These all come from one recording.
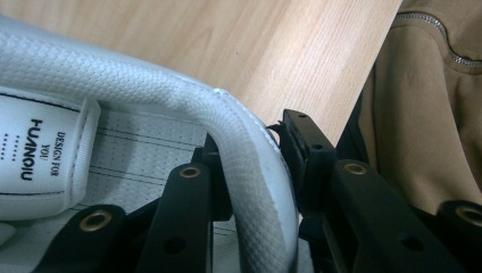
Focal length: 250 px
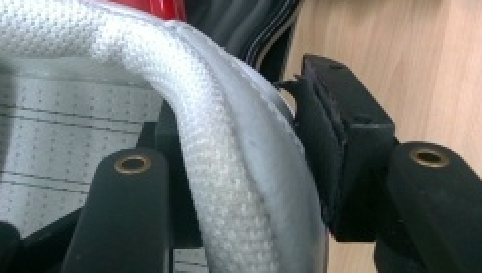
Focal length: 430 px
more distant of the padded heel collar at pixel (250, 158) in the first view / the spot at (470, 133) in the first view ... the spot at (470, 133) in the first view
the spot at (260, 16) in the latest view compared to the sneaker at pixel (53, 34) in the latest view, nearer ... the sneaker at pixel (53, 34) in the latest view
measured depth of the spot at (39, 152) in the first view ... 10 centimeters
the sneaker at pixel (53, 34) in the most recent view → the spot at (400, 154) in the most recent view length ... 7 centimeters
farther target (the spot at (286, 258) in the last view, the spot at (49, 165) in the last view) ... the spot at (49, 165) in the last view
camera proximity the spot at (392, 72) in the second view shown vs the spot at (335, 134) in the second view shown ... the spot at (335, 134) in the second view shown
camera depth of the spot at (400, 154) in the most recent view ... 8 centimeters
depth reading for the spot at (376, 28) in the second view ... 49 centimeters
